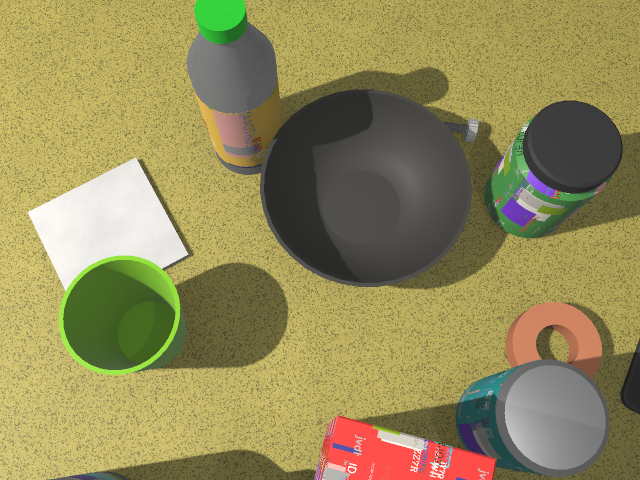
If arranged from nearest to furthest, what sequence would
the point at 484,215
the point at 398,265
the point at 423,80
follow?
1. the point at 398,265
2. the point at 484,215
3. the point at 423,80

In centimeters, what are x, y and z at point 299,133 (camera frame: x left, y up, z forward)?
(1.6, 8.4, 52.0)

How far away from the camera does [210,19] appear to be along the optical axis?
381 mm

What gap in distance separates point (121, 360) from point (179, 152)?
0.591 ft

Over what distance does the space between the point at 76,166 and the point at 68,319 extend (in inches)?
6.59

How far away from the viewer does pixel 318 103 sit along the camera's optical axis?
509mm

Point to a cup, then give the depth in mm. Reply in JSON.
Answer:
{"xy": [122, 317], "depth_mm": 510}

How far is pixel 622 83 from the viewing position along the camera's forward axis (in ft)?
1.895

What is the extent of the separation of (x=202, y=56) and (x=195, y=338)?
21.7 centimetres

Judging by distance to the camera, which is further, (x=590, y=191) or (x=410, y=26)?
(x=410, y=26)

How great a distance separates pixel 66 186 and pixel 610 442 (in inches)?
18.62

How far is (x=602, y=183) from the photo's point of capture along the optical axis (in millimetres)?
438

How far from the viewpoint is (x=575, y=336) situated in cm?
49.4

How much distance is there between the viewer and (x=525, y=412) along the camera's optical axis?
378mm

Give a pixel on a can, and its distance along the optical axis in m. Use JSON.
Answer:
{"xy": [535, 418], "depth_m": 0.377}

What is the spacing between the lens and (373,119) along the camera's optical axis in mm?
532

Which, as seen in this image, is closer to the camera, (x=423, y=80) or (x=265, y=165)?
(x=265, y=165)

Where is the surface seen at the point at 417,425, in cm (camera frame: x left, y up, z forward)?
(-7.3, -13.9, 49.3)

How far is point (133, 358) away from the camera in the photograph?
1.645 feet
